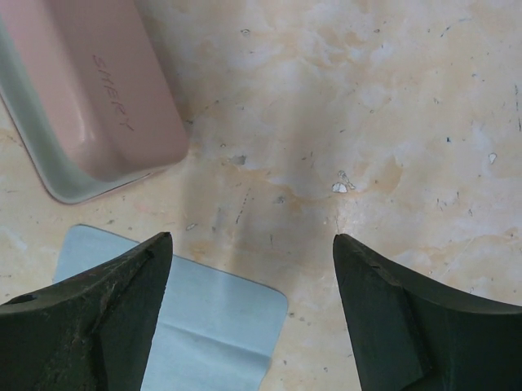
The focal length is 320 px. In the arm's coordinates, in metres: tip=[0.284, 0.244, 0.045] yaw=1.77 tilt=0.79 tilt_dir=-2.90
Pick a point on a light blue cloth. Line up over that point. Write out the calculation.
Light blue cloth: pixel (220, 322)
Where the gripper would land: (255, 229)
Offset right in the image ≈ -0.020 m
Offset up in the image ≈ -0.056 m
Image right, in the arm's axes = (cos(yaw), sin(yaw)) = (cos(1.77), sin(1.77)) = (-0.198, 0.980)
Image up, in the arm's axes = (-sin(yaw), cos(yaw)) = (-0.980, -0.198)
Move = offset right · image right + offset up · image up = -0.020 · (-0.198, 0.980) + (-0.056) · (-0.980, -0.198) = (0.059, -0.009) m
Goal = tip + move = (0.284, 0.244) + (0.059, -0.009) = (0.343, 0.235) m
Distance to move = √(0.059² + (-0.009)²) = 0.060 m
Lined up to begin with (within 0.02 m)? 0.060 ≥ 0.02, so no
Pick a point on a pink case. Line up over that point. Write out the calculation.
Pink case: pixel (86, 52)
Where the gripper would land: (255, 229)
Offset right in the image ≈ -0.049 m
Offset up in the image ≈ 0.068 m
Image right, in the arm's axes = (cos(yaw), sin(yaw)) = (cos(1.77), sin(1.77)) = (-0.198, 0.980)
Image up, in the arm's axes = (-sin(yaw), cos(yaw)) = (-0.980, -0.198)
Move = offset right · image right + offset up · image up = -0.049 · (-0.198, 0.980) + 0.068 · (-0.980, -0.198) = (-0.057, -0.061) m
Goal = tip + move = (0.284, 0.244) + (-0.057, -0.061) = (0.227, 0.183) m
Distance to move = √((-0.057)² + (-0.061)²) = 0.083 m
Lined up to begin with (within 0.02 m)? 0.083 ≥ 0.02, so no
